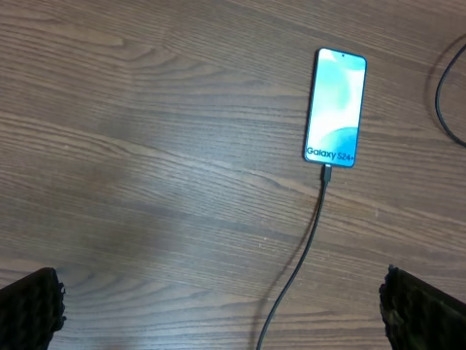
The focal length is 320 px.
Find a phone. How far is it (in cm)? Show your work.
Position in the image: (332, 135)
Endpoints: (328, 163), (342, 51)
Size in pixels = sqrt((342 - 328)^2 + (163 - 51)^2) = 113 px
Physical size: about 15.6 cm
Depth = focal length * physical size / size in pixels = 320 * 15.6 / 113 = 44.2 cm
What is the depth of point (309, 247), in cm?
42.4
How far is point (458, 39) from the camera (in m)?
0.482
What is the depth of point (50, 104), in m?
0.370
